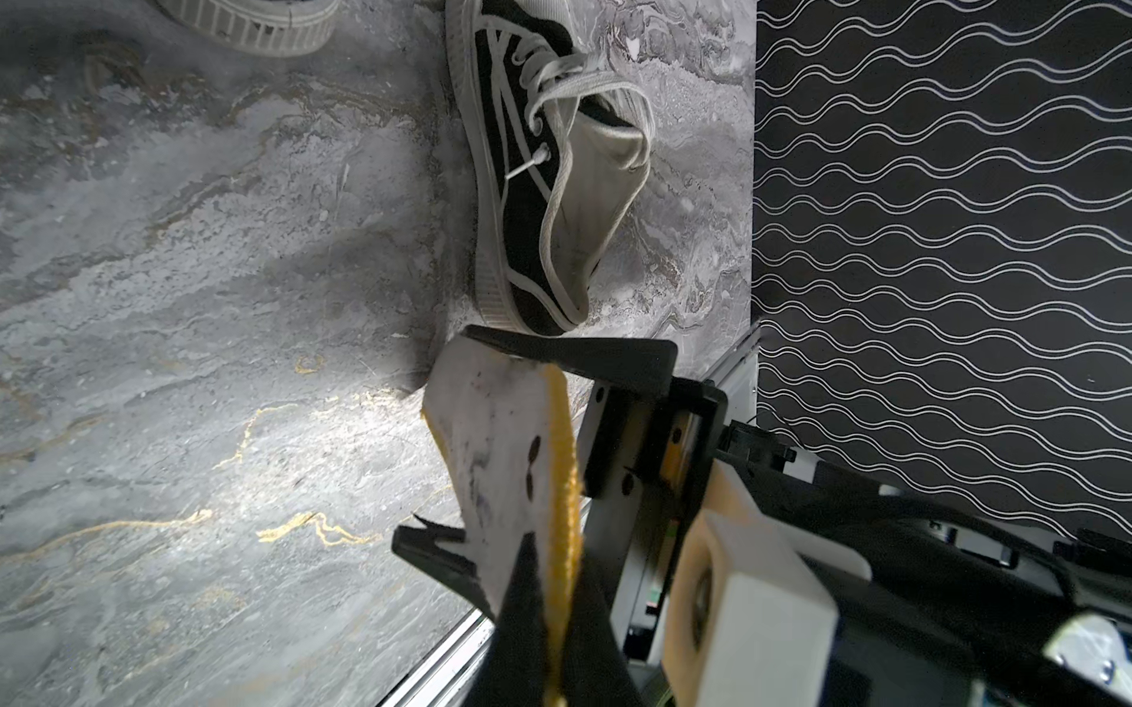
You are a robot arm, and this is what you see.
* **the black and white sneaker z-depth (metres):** 0.202
